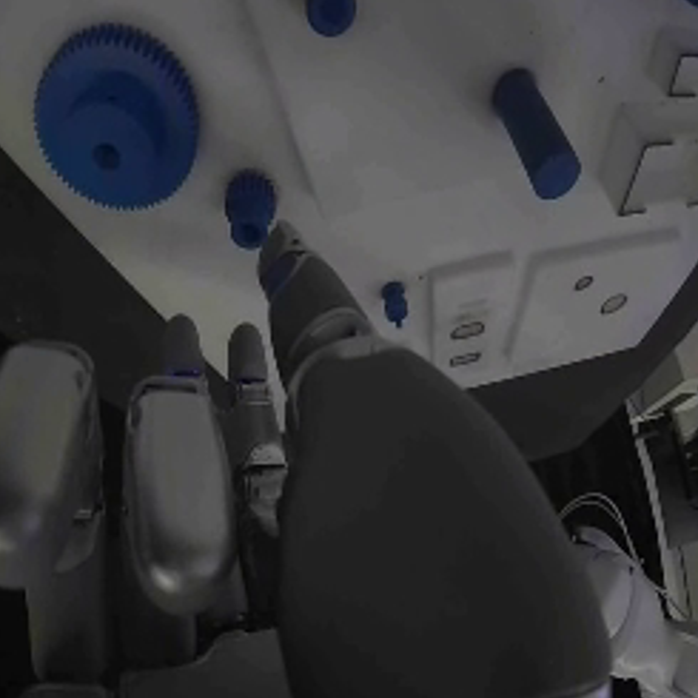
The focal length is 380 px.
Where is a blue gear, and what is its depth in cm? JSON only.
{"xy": [112, 112], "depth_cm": 10.1}
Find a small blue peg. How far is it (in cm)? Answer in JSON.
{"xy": [249, 203], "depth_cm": 14.6}
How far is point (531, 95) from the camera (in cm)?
10.0
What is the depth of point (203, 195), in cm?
15.8
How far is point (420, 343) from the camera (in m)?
0.277
